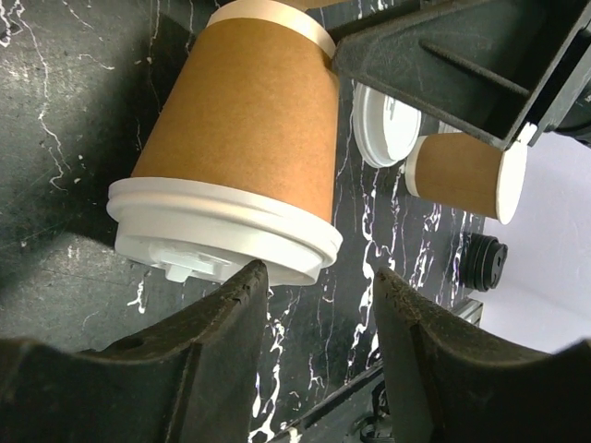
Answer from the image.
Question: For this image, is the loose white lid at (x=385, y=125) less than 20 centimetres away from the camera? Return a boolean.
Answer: false

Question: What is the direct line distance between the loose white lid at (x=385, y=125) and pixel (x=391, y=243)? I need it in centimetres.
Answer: 13.3 centimetres

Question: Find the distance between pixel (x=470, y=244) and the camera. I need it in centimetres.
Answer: 59.7 centimetres

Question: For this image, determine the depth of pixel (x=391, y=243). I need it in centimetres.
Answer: 38.7 centimetres

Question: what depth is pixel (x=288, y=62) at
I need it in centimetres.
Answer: 14.8 centimetres

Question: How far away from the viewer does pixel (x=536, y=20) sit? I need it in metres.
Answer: 0.156 metres

